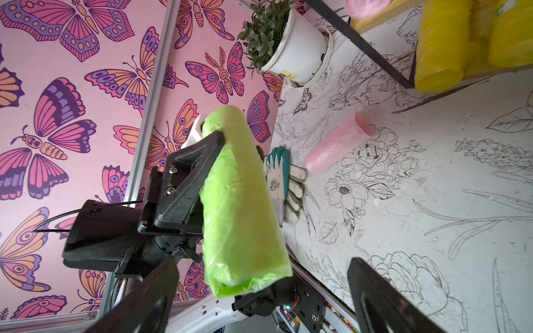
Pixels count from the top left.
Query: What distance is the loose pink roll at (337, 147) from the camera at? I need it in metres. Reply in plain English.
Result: The z-distance from the camera to the loose pink roll at (337, 147) is 0.369 metres.
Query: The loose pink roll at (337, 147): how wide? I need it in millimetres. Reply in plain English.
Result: Side to side, the width of the loose pink roll at (337, 147) is about 50 millimetres.
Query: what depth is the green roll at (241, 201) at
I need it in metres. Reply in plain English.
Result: The depth of the green roll at (241, 201) is 0.121 metres.
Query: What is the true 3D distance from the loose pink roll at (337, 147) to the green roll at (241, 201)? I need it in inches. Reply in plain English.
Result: The distance from the loose pink roll at (337, 147) to the green roll at (241, 201) is 11.9 inches.
